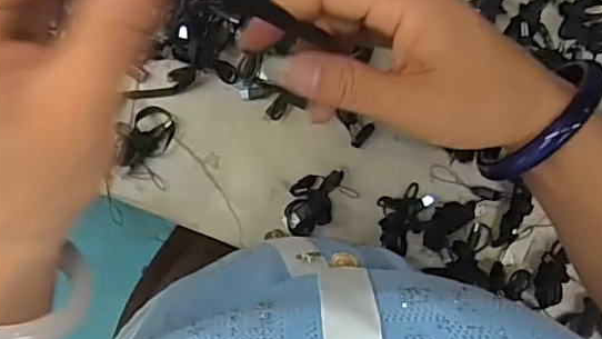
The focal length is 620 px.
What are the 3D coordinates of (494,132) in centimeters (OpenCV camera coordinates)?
(8.3, -1.6, 26.5)

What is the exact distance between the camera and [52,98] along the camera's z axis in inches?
6.95

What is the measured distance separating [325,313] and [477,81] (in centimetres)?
11.9

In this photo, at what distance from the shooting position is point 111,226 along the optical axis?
44.33 inches

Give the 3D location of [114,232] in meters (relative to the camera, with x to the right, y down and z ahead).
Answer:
(-0.335, 0.115, 1.126)

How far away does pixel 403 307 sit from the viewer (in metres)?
0.28

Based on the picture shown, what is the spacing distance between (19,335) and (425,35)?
0.20m

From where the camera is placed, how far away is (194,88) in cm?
51.1

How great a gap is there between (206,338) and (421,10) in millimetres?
164

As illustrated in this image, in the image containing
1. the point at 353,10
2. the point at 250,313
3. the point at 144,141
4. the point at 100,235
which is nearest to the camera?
the point at 353,10

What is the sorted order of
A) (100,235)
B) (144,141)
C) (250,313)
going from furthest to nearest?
(100,235)
(144,141)
(250,313)

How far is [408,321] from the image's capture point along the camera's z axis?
0.883 feet

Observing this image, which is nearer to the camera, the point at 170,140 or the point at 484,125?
the point at 484,125

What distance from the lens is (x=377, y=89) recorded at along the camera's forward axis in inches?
10.16

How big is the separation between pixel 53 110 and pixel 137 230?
1.01m

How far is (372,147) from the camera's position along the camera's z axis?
1.719 feet

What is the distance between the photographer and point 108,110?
19.1 centimetres

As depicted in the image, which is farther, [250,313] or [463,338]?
[250,313]

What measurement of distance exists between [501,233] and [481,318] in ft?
0.93

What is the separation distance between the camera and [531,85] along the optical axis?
0.852 ft

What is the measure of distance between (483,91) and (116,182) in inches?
13.44

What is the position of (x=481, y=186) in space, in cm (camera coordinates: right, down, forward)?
(15.5, 1.5, 53.1)

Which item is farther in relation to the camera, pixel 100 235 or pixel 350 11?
pixel 100 235
